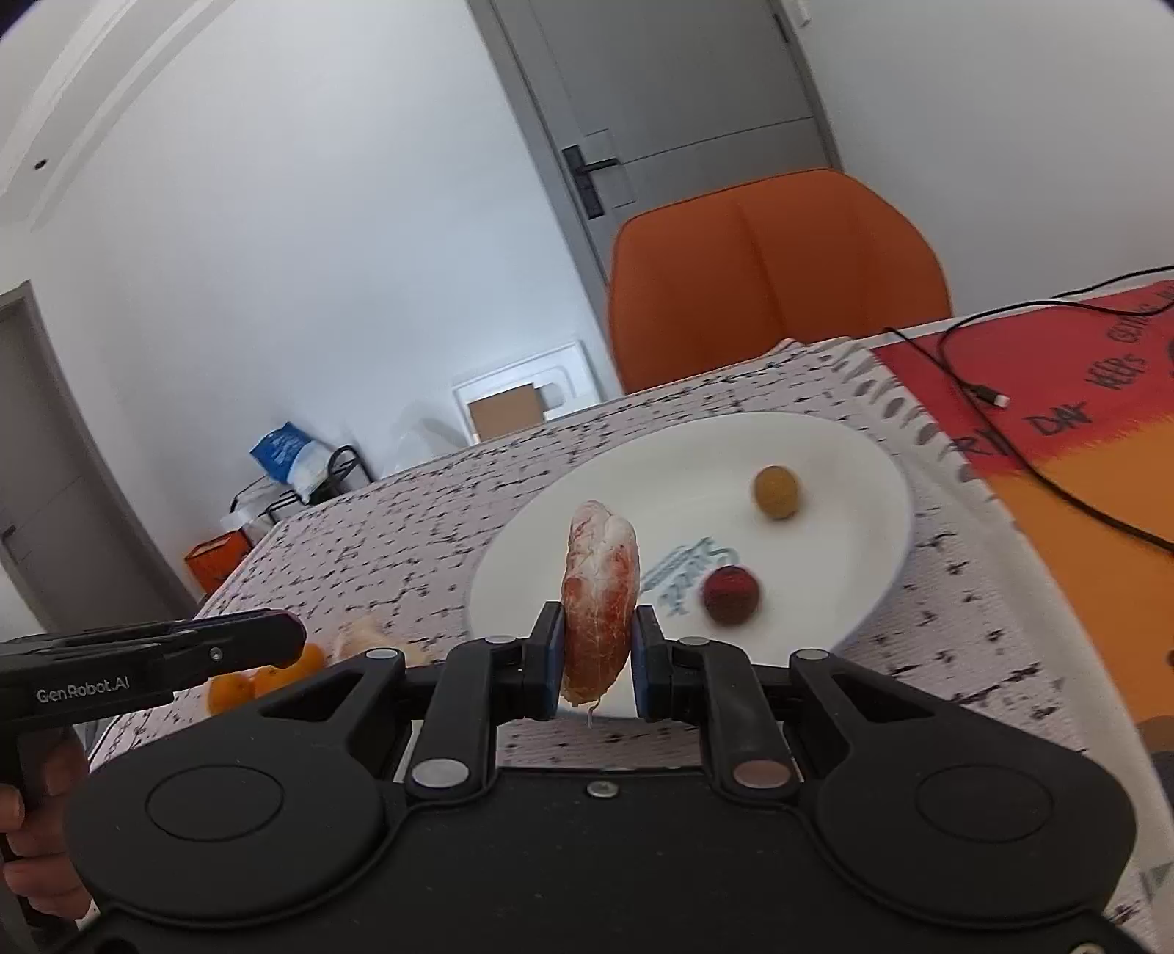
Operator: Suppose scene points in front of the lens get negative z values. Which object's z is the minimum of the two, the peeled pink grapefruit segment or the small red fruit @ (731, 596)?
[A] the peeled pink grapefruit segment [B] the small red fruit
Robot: B
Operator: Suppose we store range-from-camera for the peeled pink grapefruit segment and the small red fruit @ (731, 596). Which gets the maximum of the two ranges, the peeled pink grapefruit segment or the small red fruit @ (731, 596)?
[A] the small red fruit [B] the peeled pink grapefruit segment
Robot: A
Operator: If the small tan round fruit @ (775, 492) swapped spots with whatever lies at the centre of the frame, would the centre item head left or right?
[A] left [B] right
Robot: B
